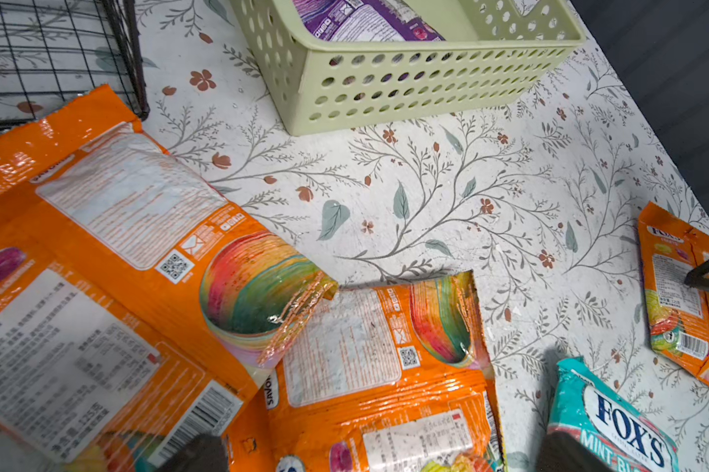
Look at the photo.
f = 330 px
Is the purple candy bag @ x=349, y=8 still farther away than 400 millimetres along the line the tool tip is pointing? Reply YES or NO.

NO

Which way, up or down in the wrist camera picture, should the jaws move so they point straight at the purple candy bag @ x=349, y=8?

Nudge it up.

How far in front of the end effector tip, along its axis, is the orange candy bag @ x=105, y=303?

59 millimetres.

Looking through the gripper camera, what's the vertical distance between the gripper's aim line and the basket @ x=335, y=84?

The basket @ x=335, y=84 is 86 millimetres up.

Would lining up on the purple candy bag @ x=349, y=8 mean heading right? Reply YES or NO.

NO

